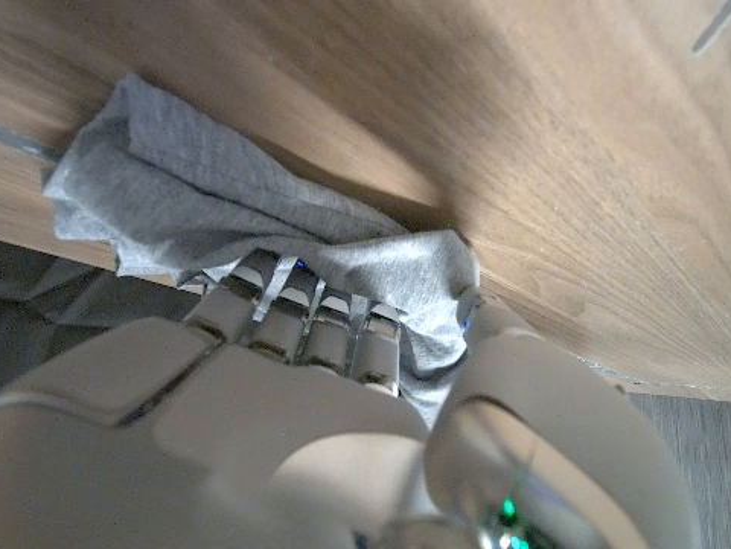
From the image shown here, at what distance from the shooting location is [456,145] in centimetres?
9.9

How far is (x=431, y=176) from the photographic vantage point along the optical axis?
0.365 ft

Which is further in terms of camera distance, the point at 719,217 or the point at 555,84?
the point at 719,217

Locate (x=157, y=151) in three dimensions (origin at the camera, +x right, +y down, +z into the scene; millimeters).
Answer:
(-54, -30, 87)

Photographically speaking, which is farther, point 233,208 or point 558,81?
point 233,208

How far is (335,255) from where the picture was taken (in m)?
0.106

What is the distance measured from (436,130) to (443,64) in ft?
0.059

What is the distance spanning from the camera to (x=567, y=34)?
2.81 inches

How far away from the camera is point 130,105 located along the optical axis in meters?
0.084

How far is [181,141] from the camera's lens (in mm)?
86

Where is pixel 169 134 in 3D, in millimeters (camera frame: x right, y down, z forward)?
(-50, -33, 85)

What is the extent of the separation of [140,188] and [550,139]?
11.5cm

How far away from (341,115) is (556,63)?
51mm

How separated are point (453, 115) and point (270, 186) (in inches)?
2.10

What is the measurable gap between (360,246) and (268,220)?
0.096 feet

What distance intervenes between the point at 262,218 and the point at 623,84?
0.096m

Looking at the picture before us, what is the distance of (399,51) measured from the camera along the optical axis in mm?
77

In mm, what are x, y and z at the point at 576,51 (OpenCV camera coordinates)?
(44, -43, 74)

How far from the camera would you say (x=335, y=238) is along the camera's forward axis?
0.110 m

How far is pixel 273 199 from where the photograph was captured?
0.099 m
